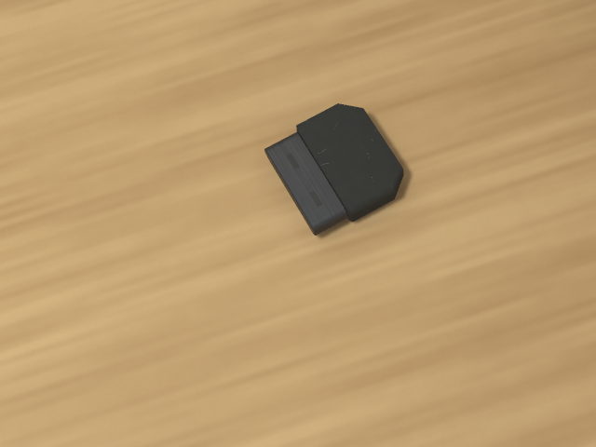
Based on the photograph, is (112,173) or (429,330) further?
(112,173)

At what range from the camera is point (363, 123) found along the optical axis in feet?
0.946

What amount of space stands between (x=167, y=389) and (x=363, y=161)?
0.290ft

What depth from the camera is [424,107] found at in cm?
29.8

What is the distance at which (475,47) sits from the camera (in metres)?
0.305

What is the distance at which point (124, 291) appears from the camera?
0.931 feet

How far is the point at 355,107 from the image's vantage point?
29.1 cm

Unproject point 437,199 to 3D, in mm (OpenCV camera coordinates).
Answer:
(42, -7, 286)

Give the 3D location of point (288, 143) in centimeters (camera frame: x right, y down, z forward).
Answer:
(-0.3, -2.4, 28.9)

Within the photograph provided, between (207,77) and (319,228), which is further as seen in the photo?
(207,77)

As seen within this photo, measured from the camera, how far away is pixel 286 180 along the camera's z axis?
0.285m

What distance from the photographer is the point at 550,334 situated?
10.57 inches

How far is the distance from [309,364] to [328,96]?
0.286ft

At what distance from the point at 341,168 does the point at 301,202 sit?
0.052 feet

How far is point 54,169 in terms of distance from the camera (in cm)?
30.1

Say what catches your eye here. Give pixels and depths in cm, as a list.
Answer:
- plug (336,167): 28.3 cm
